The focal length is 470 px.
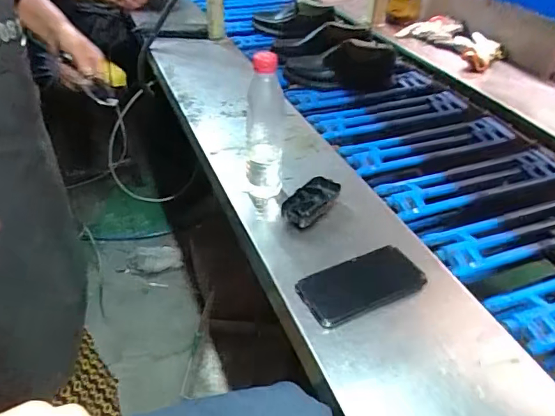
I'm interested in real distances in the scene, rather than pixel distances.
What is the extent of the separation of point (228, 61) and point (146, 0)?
671 millimetres

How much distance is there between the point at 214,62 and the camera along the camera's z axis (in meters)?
1.330

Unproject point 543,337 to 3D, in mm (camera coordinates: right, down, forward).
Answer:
(355, 173, 626)

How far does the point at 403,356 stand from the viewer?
21.22 inches

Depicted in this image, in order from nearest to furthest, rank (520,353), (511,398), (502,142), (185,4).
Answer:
(511,398) → (520,353) → (502,142) → (185,4)

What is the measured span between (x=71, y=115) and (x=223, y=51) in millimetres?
721

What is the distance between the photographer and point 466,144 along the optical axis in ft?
3.421

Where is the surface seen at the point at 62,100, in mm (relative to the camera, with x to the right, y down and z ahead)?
(-792, -397, 1711)

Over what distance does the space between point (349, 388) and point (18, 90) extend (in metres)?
0.673

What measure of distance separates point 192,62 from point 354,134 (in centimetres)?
57.7

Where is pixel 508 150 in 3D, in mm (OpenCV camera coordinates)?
(506, -126, 1025)

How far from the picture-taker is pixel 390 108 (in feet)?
3.867

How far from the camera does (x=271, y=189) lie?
0.774m

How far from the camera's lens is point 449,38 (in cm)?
149.0

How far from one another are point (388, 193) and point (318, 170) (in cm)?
15.6

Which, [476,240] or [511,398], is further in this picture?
[476,240]

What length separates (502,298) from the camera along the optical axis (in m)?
0.693

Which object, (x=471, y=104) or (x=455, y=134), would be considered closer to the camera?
(x=455, y=134)

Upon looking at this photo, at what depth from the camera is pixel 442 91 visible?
1.275 m

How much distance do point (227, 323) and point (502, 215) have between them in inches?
37.43

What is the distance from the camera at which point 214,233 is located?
6.571 feet

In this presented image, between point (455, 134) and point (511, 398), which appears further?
point (455, 134)

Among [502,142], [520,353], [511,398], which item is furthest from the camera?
[502,142]
